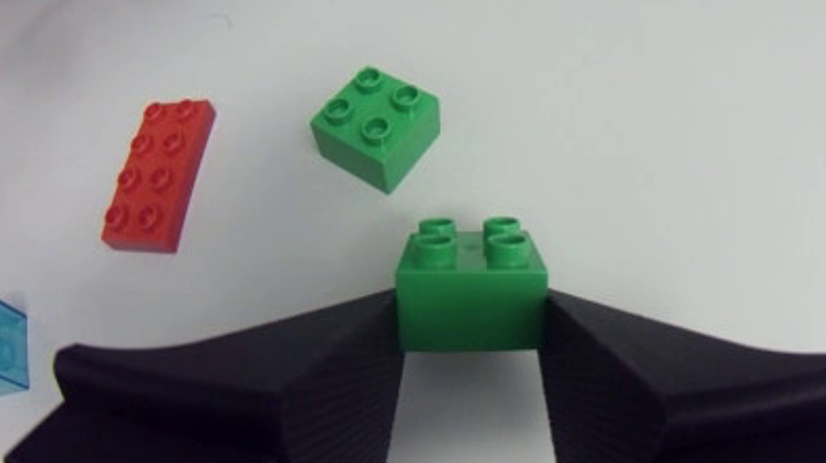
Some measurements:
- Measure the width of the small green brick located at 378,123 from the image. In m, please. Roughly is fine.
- about 0.03 m
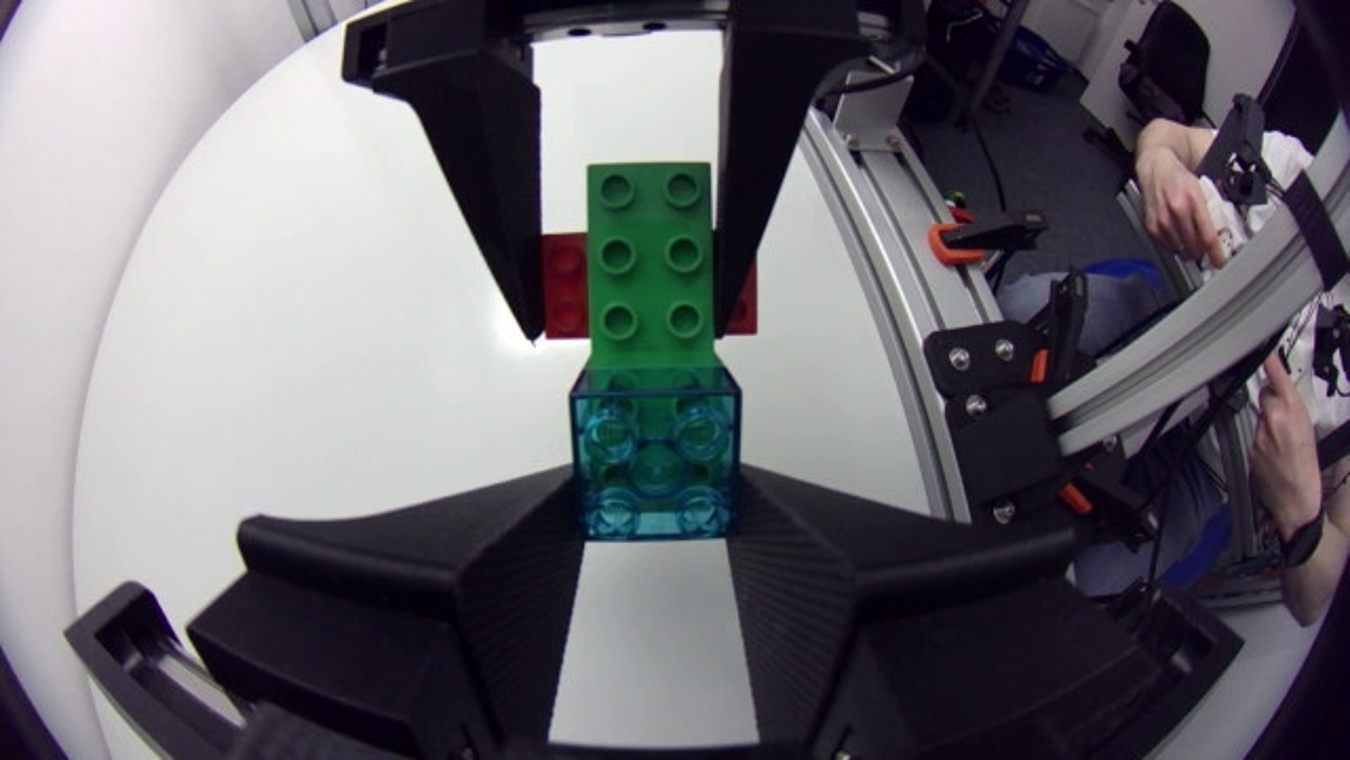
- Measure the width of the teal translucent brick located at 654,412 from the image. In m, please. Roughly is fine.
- about 0.03 m
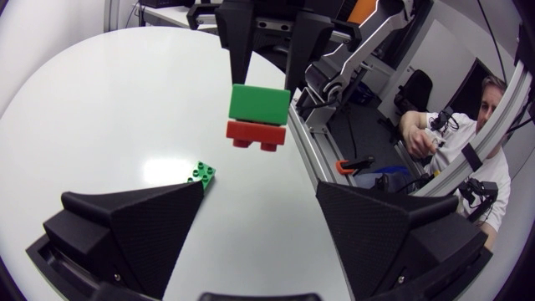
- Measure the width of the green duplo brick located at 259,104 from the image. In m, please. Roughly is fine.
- about 0.02 m
